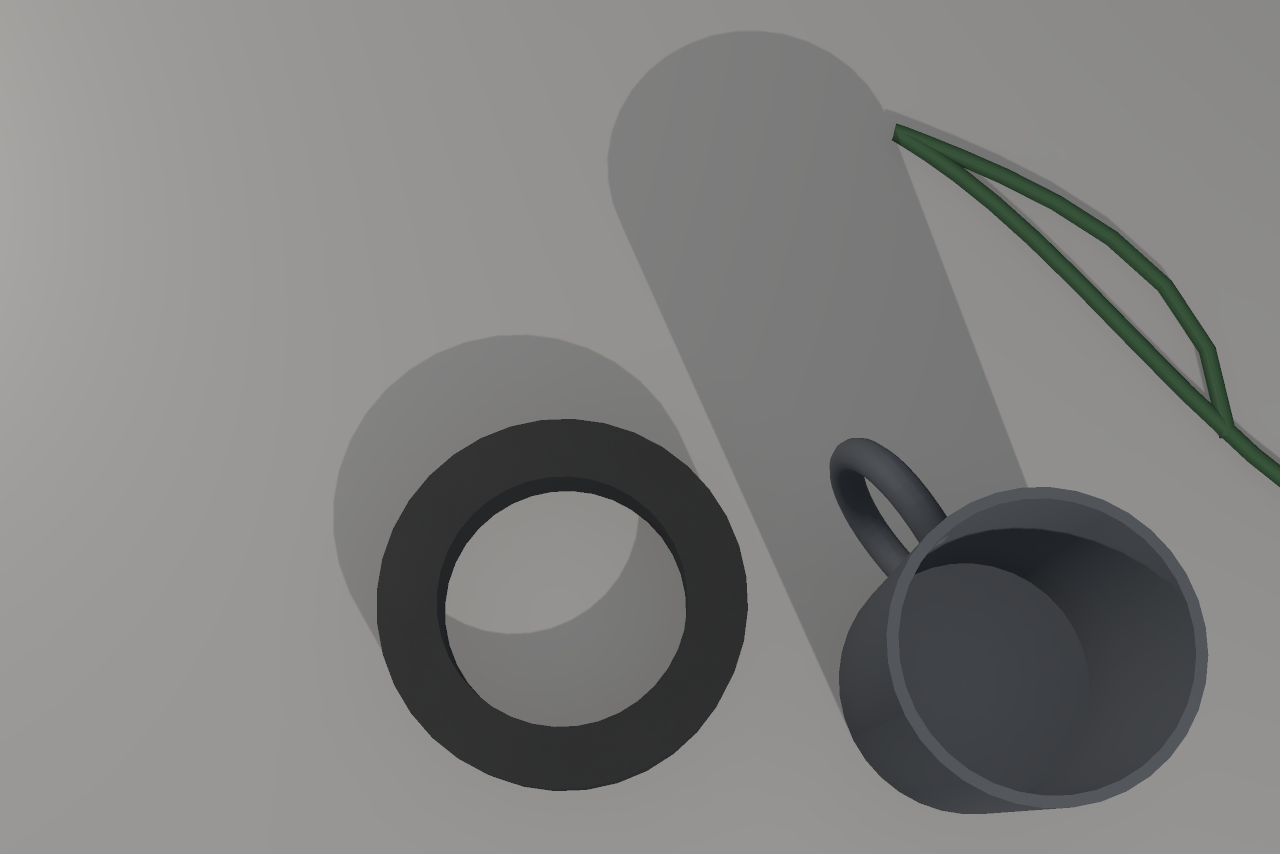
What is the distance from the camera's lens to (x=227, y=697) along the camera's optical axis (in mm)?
561

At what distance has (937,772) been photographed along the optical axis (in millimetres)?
461

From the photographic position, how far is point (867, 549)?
21.34 inches

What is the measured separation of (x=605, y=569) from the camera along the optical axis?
0.569 metres

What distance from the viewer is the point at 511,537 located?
572 millimetres

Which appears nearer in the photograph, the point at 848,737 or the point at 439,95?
the point at 848,737

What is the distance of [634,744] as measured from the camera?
20.99 inches

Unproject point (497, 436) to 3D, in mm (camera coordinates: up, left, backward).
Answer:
(-3, 44, -554)

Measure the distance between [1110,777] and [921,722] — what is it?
0.055m

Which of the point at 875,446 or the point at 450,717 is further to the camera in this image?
the point at 450,717

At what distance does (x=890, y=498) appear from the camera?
0.476 meters

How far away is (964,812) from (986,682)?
42 millimetres

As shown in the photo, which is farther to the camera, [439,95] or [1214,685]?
[439,95]

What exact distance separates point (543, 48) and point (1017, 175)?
0.540 feet

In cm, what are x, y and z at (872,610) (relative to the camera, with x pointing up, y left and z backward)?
(-5.1, -6.5, -49.9)

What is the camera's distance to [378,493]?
1.886ft

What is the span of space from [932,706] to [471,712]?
142 millimetres
